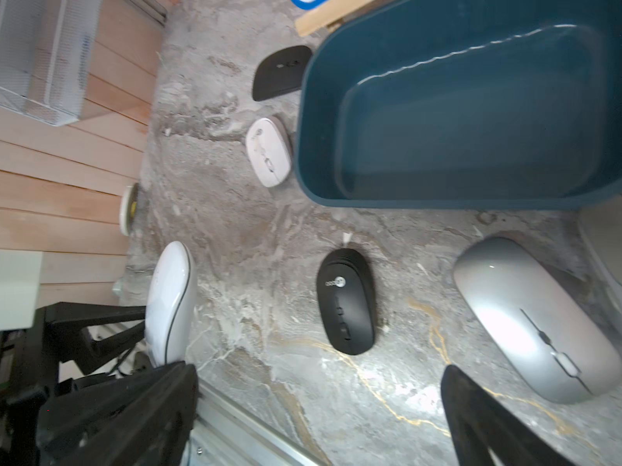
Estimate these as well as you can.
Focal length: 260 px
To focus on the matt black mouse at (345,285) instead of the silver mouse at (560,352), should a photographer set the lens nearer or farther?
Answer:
Farther.
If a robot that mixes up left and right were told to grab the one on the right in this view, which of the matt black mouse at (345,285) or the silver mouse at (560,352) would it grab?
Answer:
The matt black mouse.
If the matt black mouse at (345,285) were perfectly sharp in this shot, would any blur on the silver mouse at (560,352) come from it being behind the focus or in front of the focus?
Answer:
In front of the focus.
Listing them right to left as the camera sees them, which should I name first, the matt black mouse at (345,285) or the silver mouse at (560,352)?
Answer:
The silver mouse.
